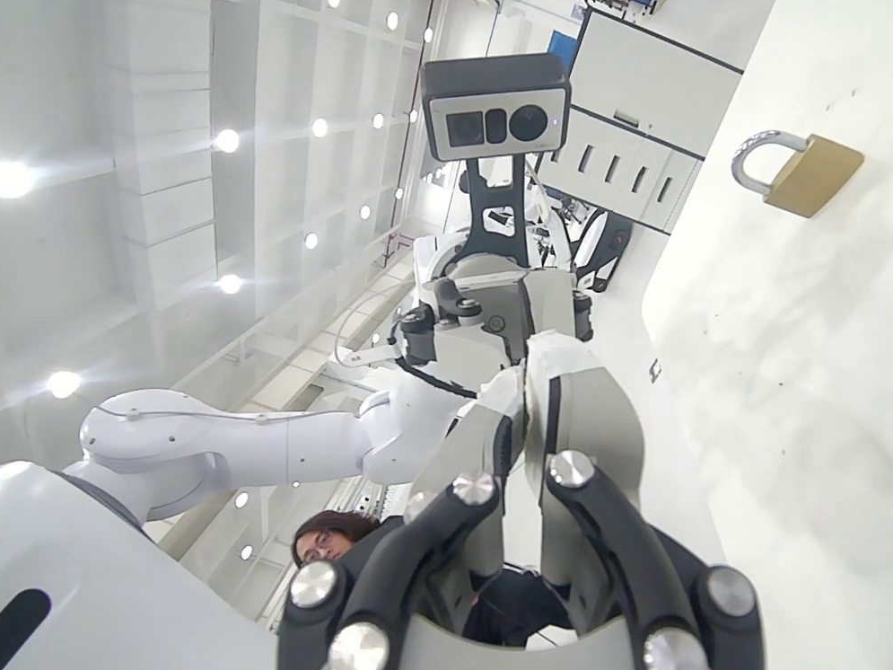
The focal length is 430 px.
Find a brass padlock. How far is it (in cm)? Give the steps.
Position in the image: (818, 168)
Edge pixels: (738, 148), (840, 187)
Size in the image = √((840 - 738)² + (187 - 148)²) = 109 px
Physical size ≈ 6.3 cm
Depth = focal length · physical size / size in the image = 430 · 6.3 / 109 = 24.9 cm
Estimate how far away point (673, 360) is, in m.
0.408
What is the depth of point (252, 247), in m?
4.354
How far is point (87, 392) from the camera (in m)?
3.230
